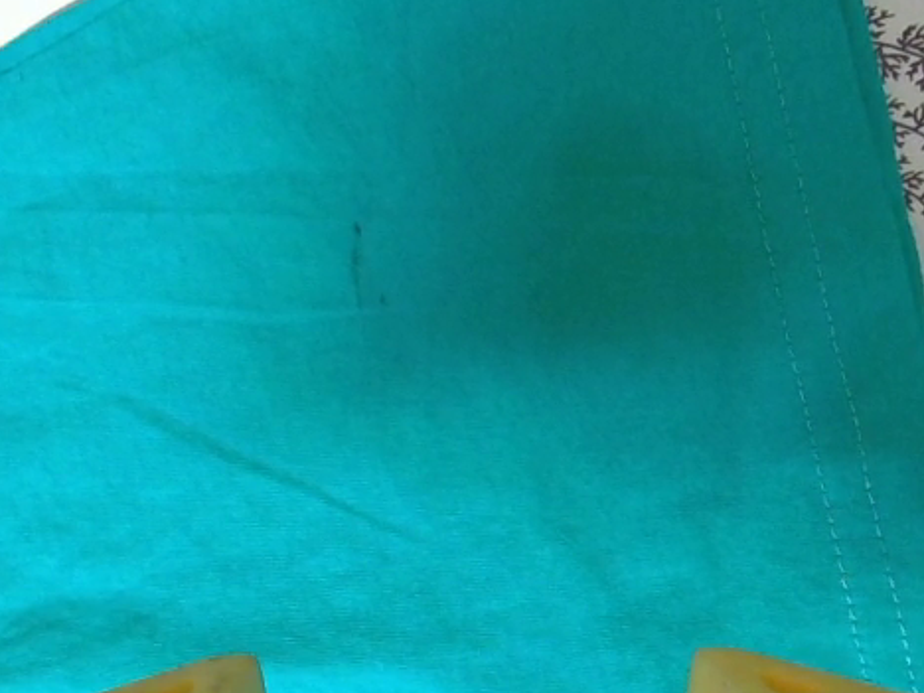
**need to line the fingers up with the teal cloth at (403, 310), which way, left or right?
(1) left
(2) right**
1

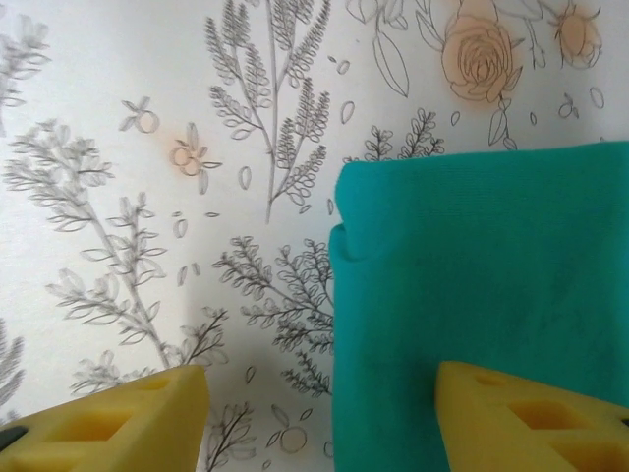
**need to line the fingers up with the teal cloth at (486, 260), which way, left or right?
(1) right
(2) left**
1

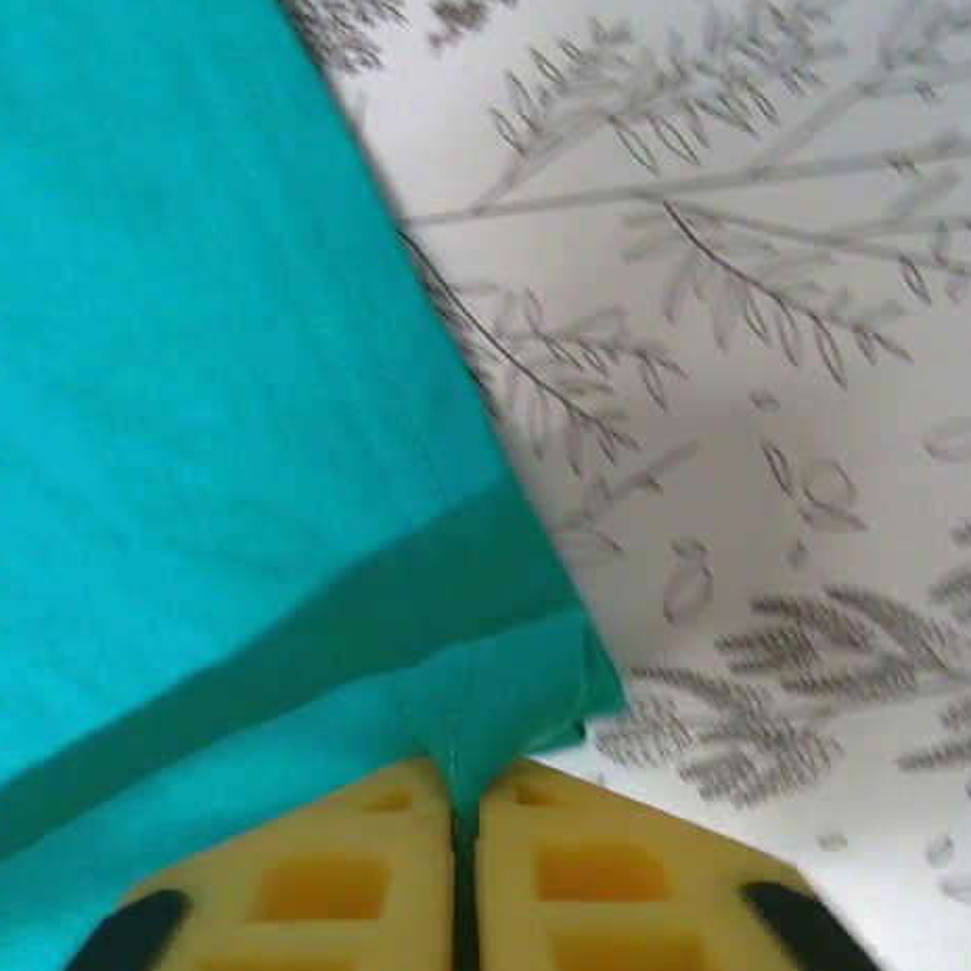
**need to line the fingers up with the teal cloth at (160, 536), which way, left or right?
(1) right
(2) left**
2

